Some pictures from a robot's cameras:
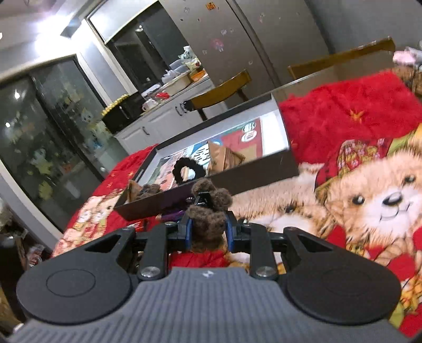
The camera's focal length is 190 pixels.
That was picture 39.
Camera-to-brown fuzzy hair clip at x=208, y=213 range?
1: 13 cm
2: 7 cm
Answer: 1
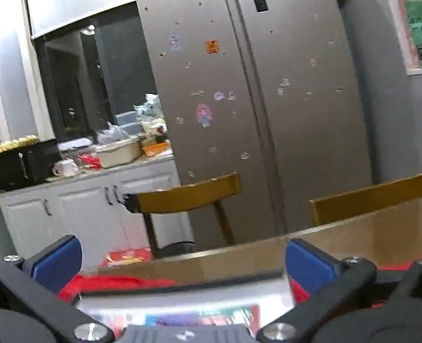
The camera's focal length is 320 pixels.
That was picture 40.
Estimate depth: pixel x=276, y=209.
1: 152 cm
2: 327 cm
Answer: 1
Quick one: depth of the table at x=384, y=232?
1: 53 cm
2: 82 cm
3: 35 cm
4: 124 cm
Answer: 1
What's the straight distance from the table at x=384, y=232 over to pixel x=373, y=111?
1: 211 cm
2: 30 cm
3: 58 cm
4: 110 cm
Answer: 4
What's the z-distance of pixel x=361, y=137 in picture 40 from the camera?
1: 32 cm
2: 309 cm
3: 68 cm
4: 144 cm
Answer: 4
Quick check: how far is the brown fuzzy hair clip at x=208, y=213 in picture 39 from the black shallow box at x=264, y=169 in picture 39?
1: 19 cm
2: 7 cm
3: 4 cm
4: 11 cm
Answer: 4
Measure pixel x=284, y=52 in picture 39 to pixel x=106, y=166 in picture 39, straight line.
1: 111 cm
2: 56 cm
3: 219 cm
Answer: 3
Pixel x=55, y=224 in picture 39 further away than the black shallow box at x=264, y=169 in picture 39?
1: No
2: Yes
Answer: 2
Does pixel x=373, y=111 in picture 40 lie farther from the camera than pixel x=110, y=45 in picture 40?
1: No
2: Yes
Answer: 1
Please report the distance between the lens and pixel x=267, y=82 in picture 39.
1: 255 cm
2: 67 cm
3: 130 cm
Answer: 3
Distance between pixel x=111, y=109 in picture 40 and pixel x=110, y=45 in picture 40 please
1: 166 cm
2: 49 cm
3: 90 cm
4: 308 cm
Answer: 2
